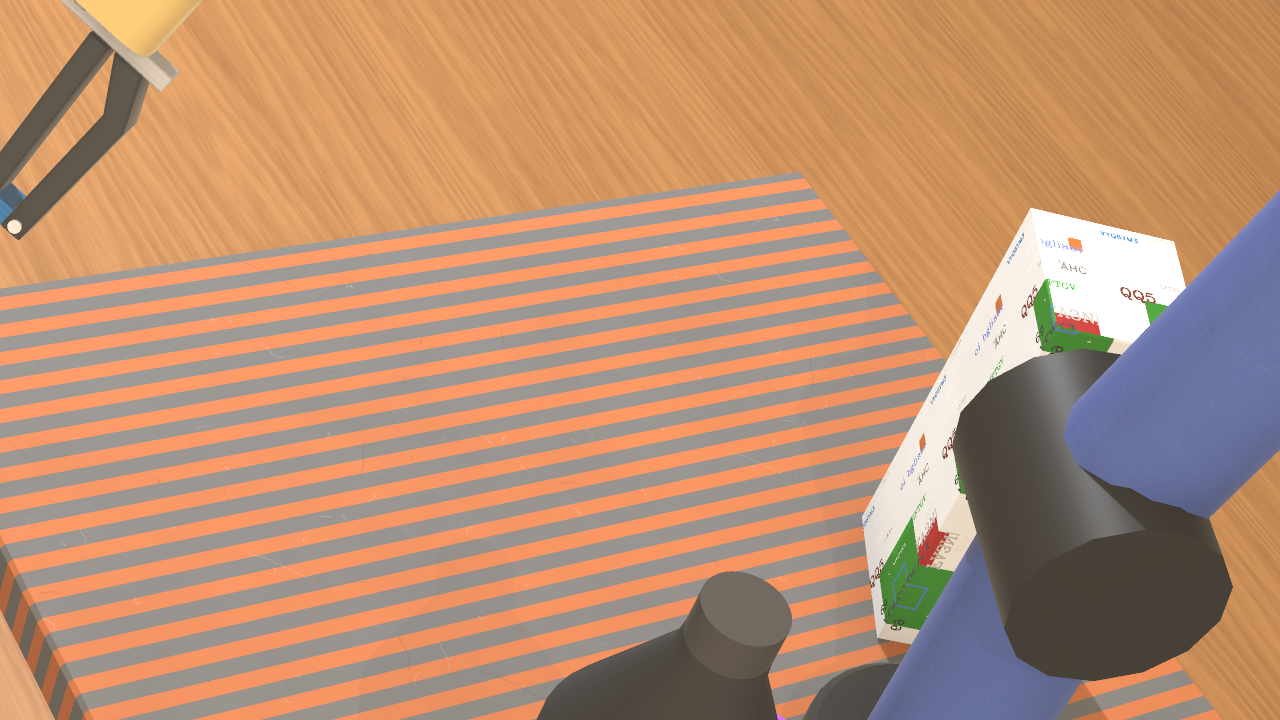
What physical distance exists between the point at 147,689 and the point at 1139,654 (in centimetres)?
40.4

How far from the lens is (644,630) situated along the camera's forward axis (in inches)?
51.39

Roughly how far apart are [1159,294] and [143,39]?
0.51 m

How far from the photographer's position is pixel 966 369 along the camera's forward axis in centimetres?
130.8

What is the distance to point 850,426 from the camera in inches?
57.13

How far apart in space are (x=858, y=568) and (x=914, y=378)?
15.1cm

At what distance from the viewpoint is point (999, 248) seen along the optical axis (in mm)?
2857

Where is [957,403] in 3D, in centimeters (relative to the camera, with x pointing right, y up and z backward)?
(14.4, -2.0, -131.0)

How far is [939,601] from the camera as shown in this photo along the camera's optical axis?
1195mm

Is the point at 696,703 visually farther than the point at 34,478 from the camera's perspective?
No

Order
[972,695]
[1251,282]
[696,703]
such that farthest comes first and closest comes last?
[972,695]
[1251,282]
[696,703]

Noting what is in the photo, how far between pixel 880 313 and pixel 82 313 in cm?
42.8

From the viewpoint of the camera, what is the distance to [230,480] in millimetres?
1290

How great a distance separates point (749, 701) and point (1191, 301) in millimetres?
281

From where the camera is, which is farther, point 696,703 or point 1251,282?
point 1251,282

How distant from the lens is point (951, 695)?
1.19 m

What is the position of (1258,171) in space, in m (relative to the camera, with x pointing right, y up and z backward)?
(0.664, 0.202, -3.106)

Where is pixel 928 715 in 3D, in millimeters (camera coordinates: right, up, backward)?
(120, -147, -1199)

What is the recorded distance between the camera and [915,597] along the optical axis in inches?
52.35

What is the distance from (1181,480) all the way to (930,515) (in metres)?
0.23

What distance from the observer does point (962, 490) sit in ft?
4.21

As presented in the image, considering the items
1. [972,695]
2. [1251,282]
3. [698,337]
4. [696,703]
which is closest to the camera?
[696,703]
